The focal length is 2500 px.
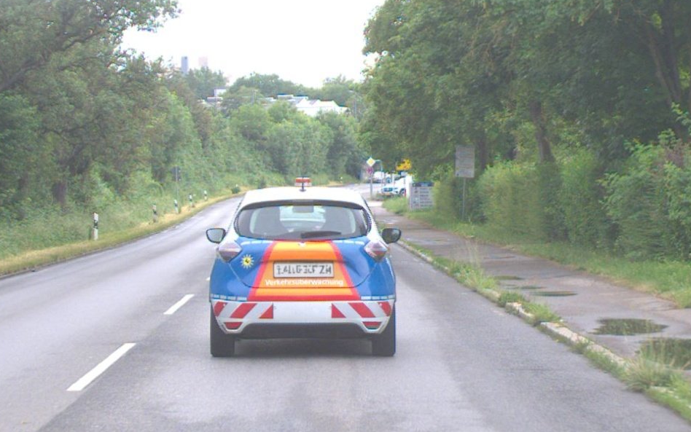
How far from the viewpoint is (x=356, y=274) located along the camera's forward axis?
2169 cm

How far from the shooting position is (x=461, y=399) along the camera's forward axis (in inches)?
759

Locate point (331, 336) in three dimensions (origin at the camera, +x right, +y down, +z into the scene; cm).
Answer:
(-12, 103, 2160)

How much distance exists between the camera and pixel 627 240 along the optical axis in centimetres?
5206

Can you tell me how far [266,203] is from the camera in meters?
22.0

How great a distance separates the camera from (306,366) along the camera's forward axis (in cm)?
2265

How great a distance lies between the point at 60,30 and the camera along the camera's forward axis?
69.8 m

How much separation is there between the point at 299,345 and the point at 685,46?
28.9 metres

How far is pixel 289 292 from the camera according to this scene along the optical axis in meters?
21.7

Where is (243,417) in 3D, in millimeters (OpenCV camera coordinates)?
(-727, 1421, 17768)

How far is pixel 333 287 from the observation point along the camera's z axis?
2172cm

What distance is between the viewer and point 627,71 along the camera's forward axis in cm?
4928

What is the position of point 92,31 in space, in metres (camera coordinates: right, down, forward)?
(-7.34, -5.33, 72.56)
